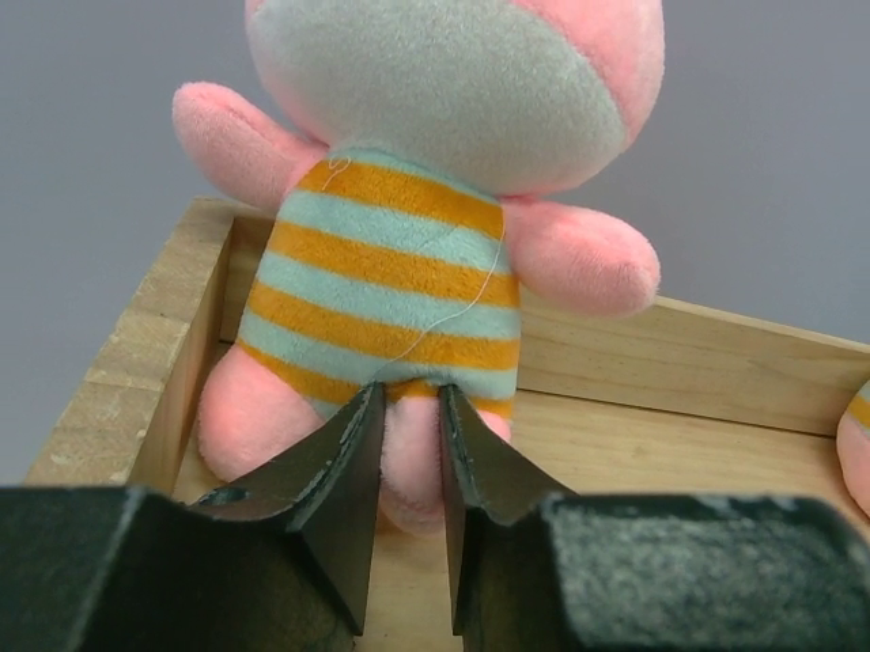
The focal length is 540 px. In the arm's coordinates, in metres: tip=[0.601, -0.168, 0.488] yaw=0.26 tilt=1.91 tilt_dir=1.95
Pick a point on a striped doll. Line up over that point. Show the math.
Striped doll: pixel (394, 285)
Going straight down, the gripper lands at: (414, 393)
Offset right in the image ≈ -0.015 m
Offset up in the image ≈ -0.001 m
Image right, in the arm's axes = (cos(yaw), sin(yaw)) = (cos(0.26), sin(0.26)) = (0.966, 0.257)
Image up, in the arm's axes = (-sin(yaw), cos(yaw)) = (-0.257, 0.966)
Move = offset right × image right + offset up × image up = -0.015 × (0.966, 0.257) + (-0.001) × (-0.257, 0.966) = (-0.014, -0.005) m
New position = tip + move = (0.601, -0.168) + (-0.014, -0.005) = (0.587, -0.173) m
Distance to move = √((-0.014)² + (-0.005)²) = 0.015 m
Already lined up (within 0.02 m)? 0.015 < 0.02, so yes
